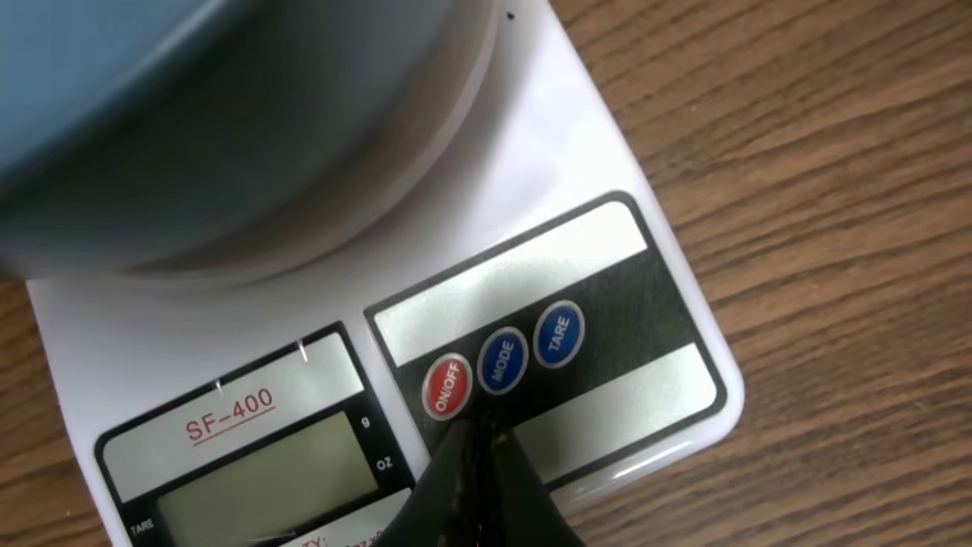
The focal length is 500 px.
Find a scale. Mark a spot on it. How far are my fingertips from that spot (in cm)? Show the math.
Where the fingertips would meet: pixel (482, 449), depth: about 9.5 cm
Scale: pixel (265, 394), depth: about 11.7 cm
Ahead = object depth - fingertip depth = 11.7 - 9.5 = 2.2 cm
Right of the fingertips: about -5.2 cm
Down from the fingertips: about -0.5 cm
Straight-line distance = sqrt(ahead^2 + right^2 + down^2) = sqrt(2.2^2 + (-5.2)^2 + (-0.5)^2) = 5.7 cm
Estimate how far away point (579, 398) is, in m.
0.11
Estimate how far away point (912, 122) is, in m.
0.13
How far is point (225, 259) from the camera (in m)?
0.11
